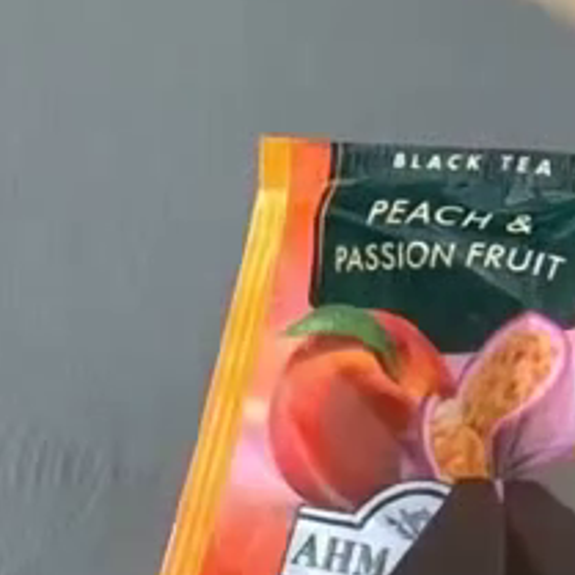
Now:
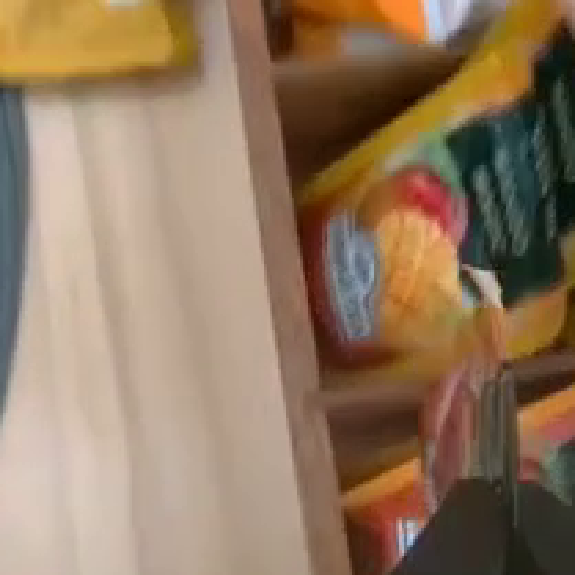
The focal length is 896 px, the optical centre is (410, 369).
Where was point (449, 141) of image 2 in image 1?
out of view
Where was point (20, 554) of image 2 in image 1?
out of view
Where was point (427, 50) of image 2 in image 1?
out of view
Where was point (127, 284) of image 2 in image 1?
out of view
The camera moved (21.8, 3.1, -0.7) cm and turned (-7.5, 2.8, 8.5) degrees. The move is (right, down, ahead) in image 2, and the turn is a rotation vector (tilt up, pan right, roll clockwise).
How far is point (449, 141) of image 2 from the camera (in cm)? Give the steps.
In image 1: out of view, so can't triangulate
Depth by eye ≈ 19.8 cm
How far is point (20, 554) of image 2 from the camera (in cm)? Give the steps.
In image 1: out of view, so can't triangulate
Depth by eye ≈ 22.0 cm
